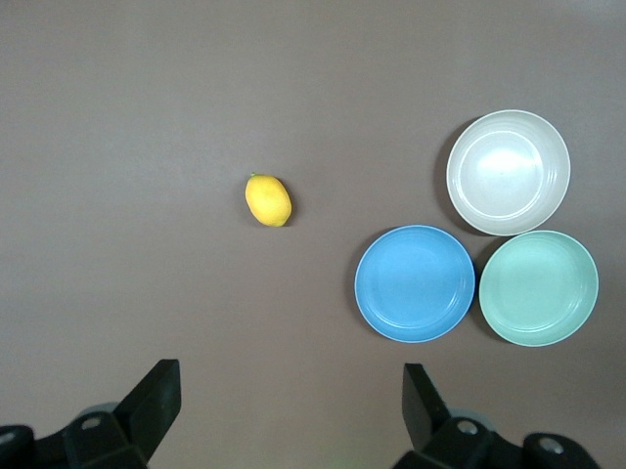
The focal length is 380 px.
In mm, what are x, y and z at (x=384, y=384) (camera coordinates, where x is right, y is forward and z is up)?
(122, 669, -258)

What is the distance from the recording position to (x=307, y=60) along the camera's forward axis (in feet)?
1.96

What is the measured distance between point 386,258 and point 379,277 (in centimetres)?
3.4

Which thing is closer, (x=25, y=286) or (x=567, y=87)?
(x=567, y=87)

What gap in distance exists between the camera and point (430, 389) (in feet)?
0.42

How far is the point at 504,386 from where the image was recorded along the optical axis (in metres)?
0.67

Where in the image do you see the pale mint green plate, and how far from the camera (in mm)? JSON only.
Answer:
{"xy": [538, 288], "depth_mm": 641}

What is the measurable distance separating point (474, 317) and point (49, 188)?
0.75 meters

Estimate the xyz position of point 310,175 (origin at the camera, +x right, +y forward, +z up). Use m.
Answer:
(-0.009, 0.622, 0.104)

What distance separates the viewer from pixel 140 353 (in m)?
0.66

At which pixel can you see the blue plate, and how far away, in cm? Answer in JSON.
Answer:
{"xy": [415, 283], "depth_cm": 64.0}

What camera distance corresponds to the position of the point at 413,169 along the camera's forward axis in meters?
0.62

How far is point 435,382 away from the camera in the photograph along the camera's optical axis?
2.193 ft

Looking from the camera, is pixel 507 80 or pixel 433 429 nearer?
pixel 433 429

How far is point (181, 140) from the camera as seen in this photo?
61.3cm

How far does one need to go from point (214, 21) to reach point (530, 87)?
1.681ft

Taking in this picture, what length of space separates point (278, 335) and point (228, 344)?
0.291 feet

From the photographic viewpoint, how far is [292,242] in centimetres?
63.6

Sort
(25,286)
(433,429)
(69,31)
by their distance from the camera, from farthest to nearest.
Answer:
(25,286)
(69,31)
(433,429)

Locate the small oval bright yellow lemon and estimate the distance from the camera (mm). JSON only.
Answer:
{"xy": [267, 200], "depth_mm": 569}

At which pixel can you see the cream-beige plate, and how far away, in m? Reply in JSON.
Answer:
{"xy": [510, 171], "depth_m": 0.614}
